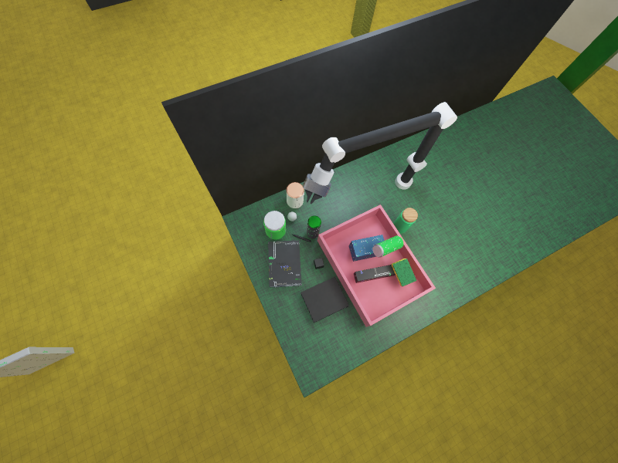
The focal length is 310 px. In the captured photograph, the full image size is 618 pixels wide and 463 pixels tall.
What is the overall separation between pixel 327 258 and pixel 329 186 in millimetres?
339

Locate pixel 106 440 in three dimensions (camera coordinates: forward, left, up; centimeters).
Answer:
(166.3, 107.8, -111.5)

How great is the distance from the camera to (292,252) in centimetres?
128.4

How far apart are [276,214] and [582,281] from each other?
7.195 ft

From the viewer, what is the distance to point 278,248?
128.8 cm

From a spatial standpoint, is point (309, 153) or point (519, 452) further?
point (519, 452)

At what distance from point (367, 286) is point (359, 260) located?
0.113 m

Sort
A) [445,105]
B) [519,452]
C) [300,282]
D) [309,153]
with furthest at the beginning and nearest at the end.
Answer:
[519,452]
[309,153]
[300,282]
[445,105]

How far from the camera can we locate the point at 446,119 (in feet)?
3.250

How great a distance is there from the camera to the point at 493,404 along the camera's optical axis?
1.814 metres

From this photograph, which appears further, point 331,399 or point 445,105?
point 331,399

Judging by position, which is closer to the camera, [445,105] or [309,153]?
[445,105]

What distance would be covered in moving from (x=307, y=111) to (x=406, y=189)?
1.869 ft

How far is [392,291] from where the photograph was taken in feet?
4.156

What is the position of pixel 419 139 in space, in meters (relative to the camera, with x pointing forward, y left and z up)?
(1.543, -0.545, 0.457)

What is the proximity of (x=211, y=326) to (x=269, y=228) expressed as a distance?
0.997 m

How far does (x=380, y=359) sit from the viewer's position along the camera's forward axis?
187.1 centimetres

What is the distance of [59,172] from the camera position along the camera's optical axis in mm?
2203

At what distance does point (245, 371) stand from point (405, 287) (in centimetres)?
110.5

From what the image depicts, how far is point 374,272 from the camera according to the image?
1250 millimetres

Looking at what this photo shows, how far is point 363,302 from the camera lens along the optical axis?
1.246 meters

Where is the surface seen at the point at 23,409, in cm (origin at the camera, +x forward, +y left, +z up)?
(169.4, 155.2, -96.8)

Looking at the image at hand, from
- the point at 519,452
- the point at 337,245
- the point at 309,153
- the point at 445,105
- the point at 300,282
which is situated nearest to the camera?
the point at 445,105
